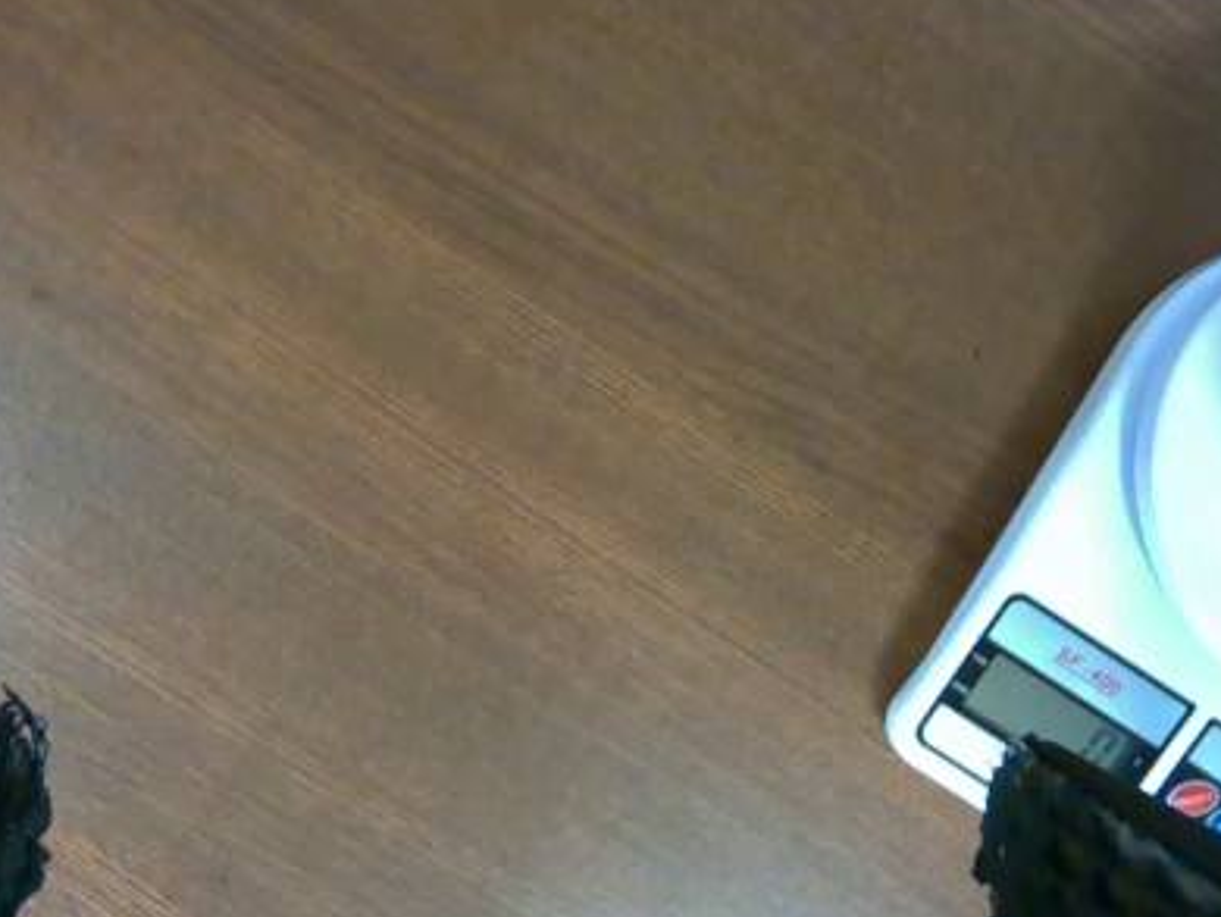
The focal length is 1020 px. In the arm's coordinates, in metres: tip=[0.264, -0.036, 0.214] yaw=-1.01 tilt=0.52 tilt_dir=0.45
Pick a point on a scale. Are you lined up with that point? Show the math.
Scale: at (1147, 646)
Spot straight below the gripper: (483, 581)
Offset right in the image ≈ 0.202 m
Offset up in the image ≈ -0.017 m
Image right, in the arm's axes = (cos(yaw), sin(yaw)) = (cos(-1.01), sin(-1.01)) = (0.532, -0.847)
Image up, in the arm's axes = (-sin(yaw), cos(yaw)) = (0.847, 0.532)
Move = offset right · image right + offset up · image up = 0.202 · (0.532, -0.847) + (-0.017) · (0.847, 0.532) = (0.093, -0.180) m
Goal = tip + move = (0.264, -0.036) + (0.093, -0.180) = (0.357, -0.216) m
Distance to move = √(0.093² + (-0.180)²) = 0.203 m
Lined up (within 0.02 m)? 0.203 ≥ 0.02, so no
